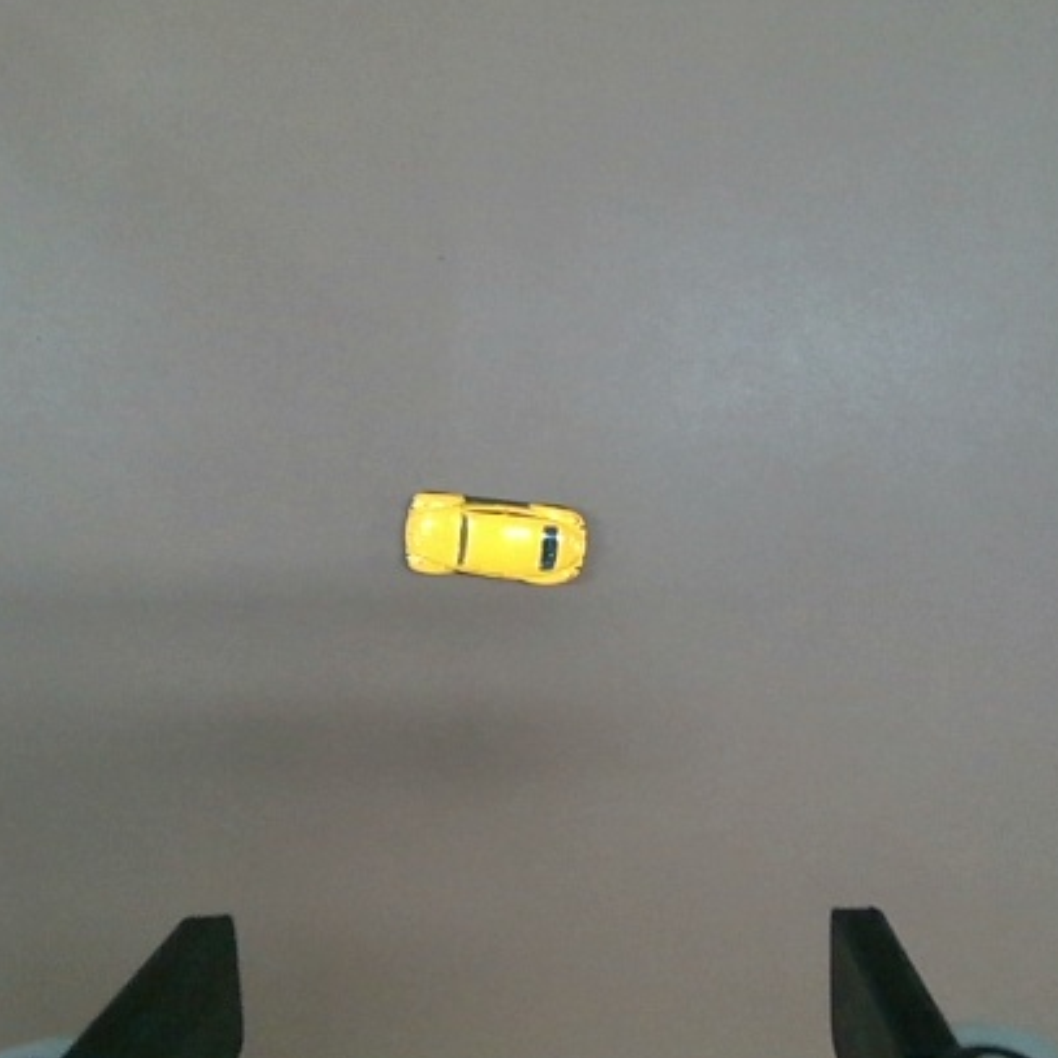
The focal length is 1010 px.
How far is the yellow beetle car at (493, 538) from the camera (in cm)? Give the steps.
Actual size ≈ 10.4 cm
Edges: (405, 530), (586, 548)
Size in the image = sqrt((586 - 405)^2 + (548 - 530)^2) = 182 px
Depth = focal length * actual size / size in the image = 1010 * 10.4 / 182 = 57.7 cm
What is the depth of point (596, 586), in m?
0.605
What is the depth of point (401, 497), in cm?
60.3
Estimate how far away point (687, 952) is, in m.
0.629
